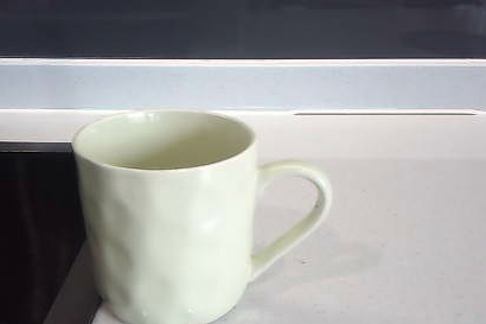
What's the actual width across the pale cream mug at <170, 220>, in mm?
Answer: 125
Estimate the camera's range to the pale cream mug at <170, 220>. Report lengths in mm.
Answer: 244
